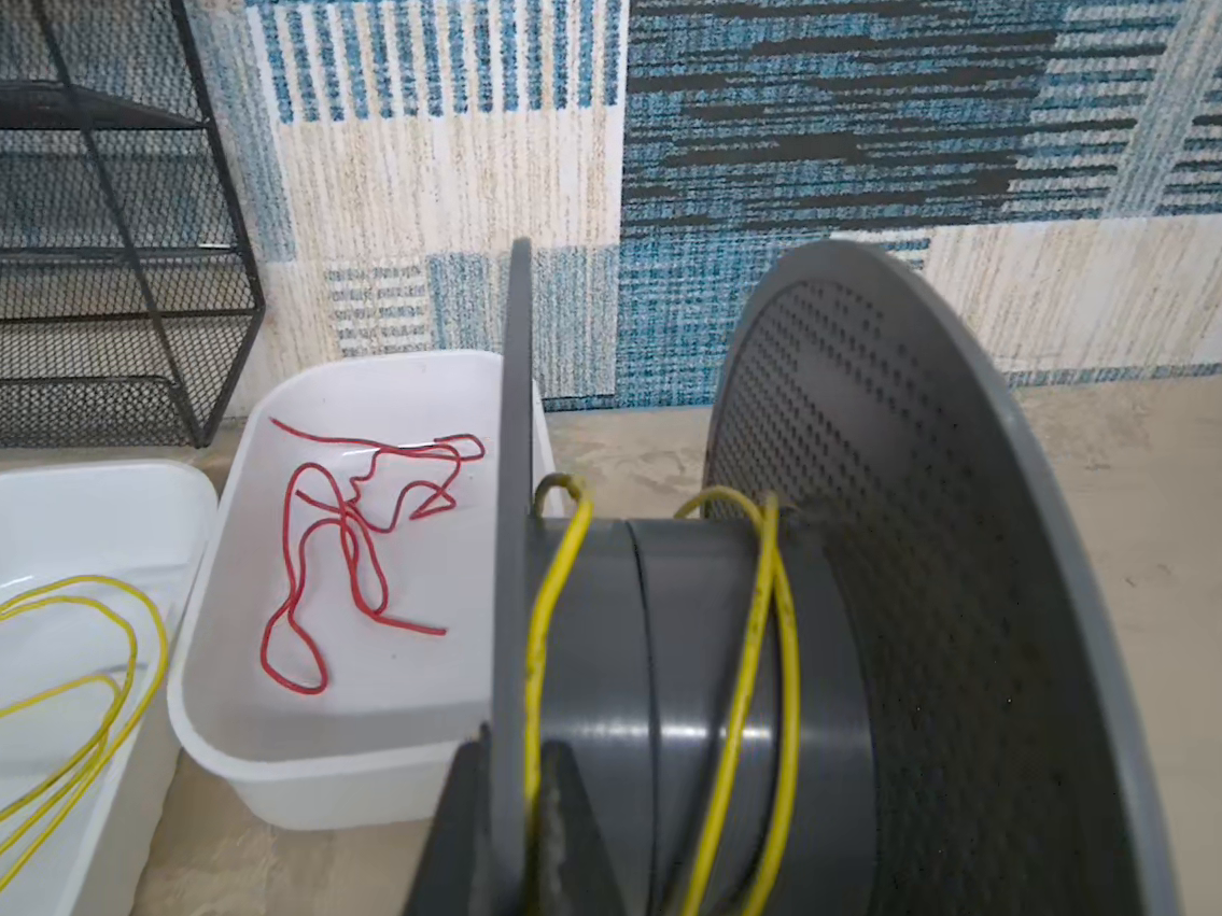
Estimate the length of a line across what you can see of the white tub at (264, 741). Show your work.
Physical span ≈ 23.4 cm
Edge pixels: (325, 828), (340, 362)
Apparent span = sqrt((340 - 325)^2 + (828 - 362)^2) = 466 px
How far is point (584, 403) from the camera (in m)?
0.54
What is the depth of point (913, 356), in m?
0.10
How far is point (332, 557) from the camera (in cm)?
39.2
